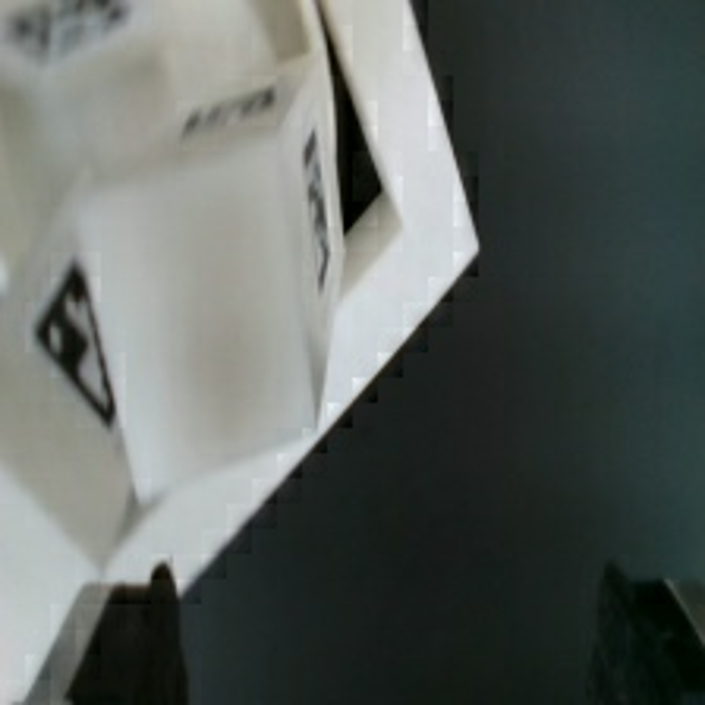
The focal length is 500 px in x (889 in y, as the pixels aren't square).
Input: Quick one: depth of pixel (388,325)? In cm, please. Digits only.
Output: 16.6
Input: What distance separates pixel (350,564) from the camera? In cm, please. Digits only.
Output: 22.0
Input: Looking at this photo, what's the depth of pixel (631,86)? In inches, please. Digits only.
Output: 7.8
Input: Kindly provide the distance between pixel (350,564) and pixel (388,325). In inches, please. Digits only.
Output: 3.2
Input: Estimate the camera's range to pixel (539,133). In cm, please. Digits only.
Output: 19.3
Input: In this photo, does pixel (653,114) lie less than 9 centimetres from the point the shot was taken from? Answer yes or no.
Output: No
